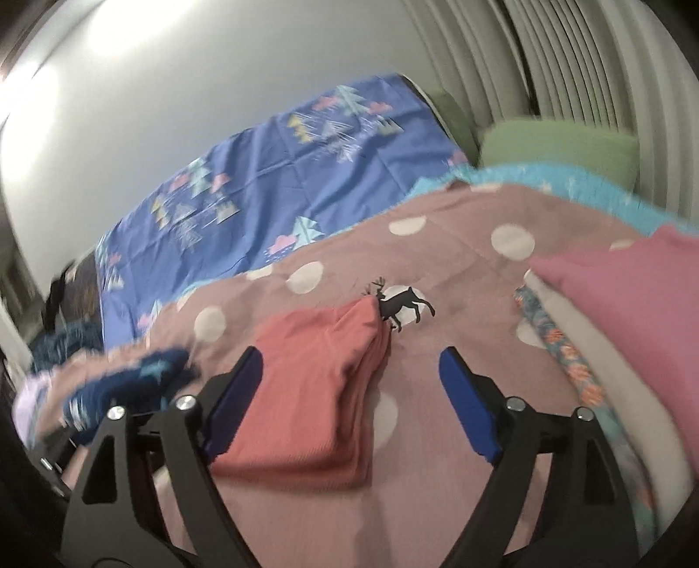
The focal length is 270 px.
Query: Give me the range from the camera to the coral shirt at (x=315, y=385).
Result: Around 19.1 centimetres.
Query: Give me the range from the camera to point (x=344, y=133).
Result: Around 81.5 centimetres.
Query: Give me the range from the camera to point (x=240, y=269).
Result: Around 76.9 centimetres.
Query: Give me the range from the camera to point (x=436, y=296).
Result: Around 33.0 centimetres.
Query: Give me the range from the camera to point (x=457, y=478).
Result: Around 10.7 centimetres.
